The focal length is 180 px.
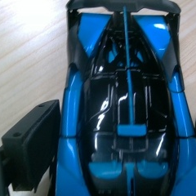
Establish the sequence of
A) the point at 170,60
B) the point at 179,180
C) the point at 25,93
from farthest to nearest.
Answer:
the point at 25,93 → the point at 170,60 → the point at 179,180

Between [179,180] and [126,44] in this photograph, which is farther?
[126,44]

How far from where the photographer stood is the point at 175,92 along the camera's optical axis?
0.082 m

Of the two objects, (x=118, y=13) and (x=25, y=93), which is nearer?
(x=118, y=13)

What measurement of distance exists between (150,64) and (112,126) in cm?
3.7

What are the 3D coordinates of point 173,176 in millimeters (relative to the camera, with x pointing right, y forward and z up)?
(30, 69, -32)

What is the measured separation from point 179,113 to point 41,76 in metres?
0.090

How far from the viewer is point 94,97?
8.2 centimetres

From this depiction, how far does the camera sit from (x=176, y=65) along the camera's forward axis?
0.287ft

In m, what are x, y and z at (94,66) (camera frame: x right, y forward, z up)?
(-0.002, 0.088, 0.016)

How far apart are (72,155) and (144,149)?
0.030 meters

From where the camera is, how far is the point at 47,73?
12.4cm

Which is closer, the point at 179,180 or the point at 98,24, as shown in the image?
the point at 179,180

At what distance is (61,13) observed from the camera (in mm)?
152

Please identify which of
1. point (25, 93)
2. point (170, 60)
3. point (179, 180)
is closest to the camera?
point (179, 180)

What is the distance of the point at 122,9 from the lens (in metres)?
0.093

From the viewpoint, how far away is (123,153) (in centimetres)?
7.1

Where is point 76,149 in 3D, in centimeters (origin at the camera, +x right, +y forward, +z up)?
(-0.9, 7.5, -2.2)

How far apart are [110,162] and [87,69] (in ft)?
0.149

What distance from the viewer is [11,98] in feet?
0.379

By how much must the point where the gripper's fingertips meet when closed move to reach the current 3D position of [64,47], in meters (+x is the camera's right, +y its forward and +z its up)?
(-0.043, 0.022, 0.045)

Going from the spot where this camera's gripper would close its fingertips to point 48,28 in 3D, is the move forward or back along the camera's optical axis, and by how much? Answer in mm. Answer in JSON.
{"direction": "forward", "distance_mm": 31}

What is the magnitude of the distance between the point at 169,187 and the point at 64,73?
92 mm

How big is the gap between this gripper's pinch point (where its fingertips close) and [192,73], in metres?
0.058

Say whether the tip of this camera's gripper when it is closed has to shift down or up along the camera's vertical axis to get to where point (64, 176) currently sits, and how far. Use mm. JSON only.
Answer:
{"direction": "down", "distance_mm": 23}

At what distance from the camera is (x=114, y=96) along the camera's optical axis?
0.261 feet
